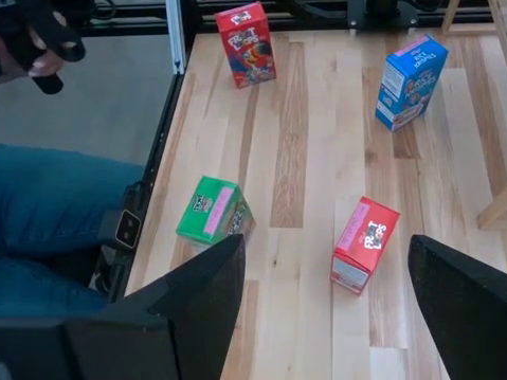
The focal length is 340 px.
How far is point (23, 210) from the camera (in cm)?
60.3
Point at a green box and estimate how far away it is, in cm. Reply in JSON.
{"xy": [216, 216], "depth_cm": 36.4}
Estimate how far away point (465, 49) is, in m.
0.619
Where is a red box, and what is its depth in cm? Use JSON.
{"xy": [242, 21], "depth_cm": 50.4}
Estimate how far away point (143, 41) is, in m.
2.013
